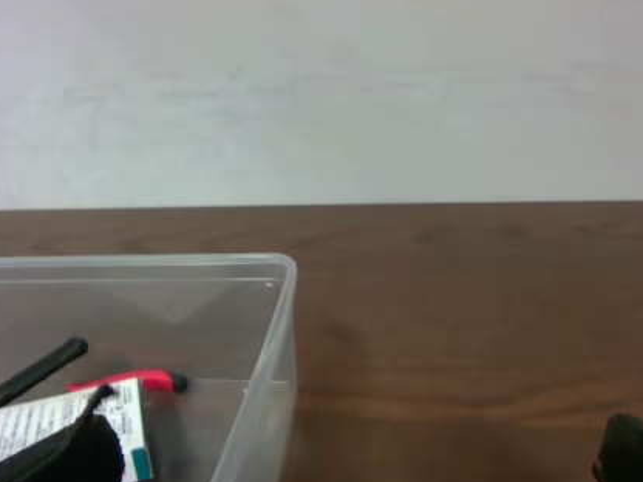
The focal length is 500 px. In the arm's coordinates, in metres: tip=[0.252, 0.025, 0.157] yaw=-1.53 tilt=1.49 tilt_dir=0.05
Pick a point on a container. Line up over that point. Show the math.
Container: pixel (186, 314)
Where the gripper would land: below the image
Error right in the image ≈ -0.124 m
Error up in the image ≈ 0.212 m
Image right, in the arm's axes = (cos(yaw), sin(yaw)) = (cos(-1.53), sin(-1.53)) = (0.041, -0.999)
Image up, in the arm's axes = (-sin(yaw), cos(yaw)) = (0.999, 0.041)
Move = error right × image right + error up × image up = -0.124 × (0.041, -0.999) + 0.212 × (0.999, 0.041) = (0.207, 0.133) m
Target = tip + move = (0.252, 0.025) + (0.207, 0.133) = (0.459, 0.158) m
Distance to move = √(0.207² + 0.133²) = 0.246 m
Already lined up (within 0.02 m)? 0.246 ≥ 0.02, so no
